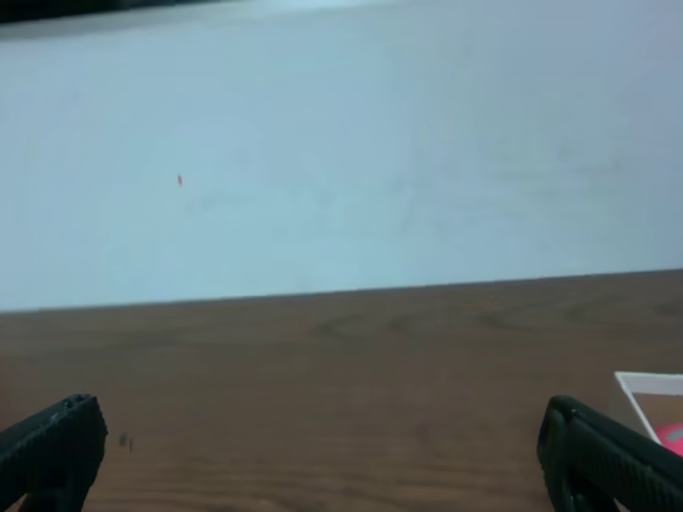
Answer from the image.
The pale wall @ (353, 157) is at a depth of 562 mm.
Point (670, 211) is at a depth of 584 mm.
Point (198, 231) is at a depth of 603 mm.
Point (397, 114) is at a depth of 545 mm.
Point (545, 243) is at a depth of 598 mm.
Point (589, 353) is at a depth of 467 mm.
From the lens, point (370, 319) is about 561 mm away.
